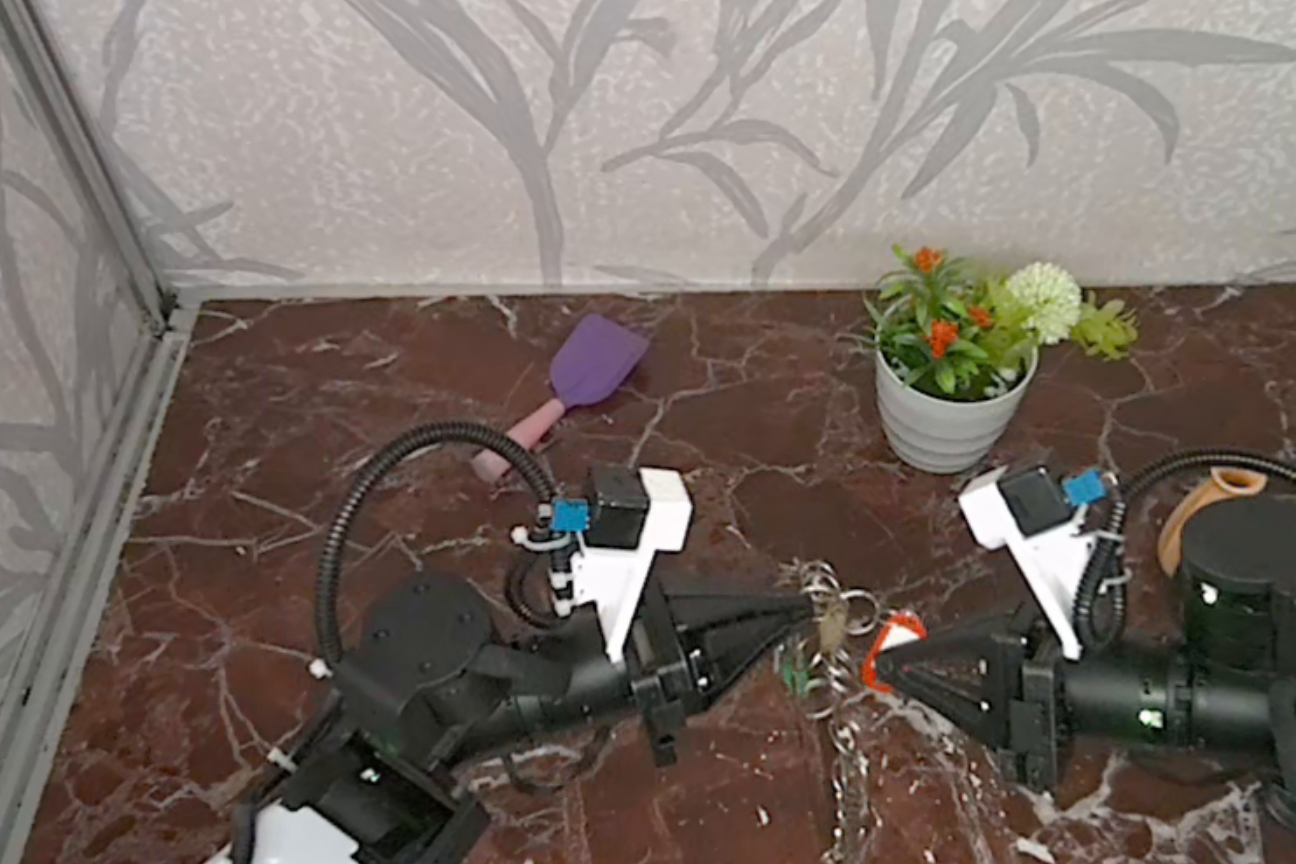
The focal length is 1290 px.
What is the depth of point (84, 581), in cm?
105.8
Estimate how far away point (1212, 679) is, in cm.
57.7
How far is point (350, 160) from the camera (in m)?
1.154
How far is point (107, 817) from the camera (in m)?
0.909
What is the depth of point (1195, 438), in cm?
113.3
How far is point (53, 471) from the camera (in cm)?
111.0
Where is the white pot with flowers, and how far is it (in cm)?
(954, 357), 99.3 cm
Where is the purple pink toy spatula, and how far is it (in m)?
(595, 357), 1.175 m
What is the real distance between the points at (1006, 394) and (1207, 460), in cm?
42.1
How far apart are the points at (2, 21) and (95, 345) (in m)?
0.311
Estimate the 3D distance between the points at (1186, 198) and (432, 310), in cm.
71.5
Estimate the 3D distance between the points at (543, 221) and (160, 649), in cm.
49.8
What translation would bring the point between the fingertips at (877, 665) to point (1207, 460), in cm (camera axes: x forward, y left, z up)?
-5.3, -15.0, 10.8
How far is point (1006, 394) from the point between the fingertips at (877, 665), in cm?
42.2
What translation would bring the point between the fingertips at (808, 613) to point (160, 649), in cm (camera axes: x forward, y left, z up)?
32.3, 47.7, -7.9
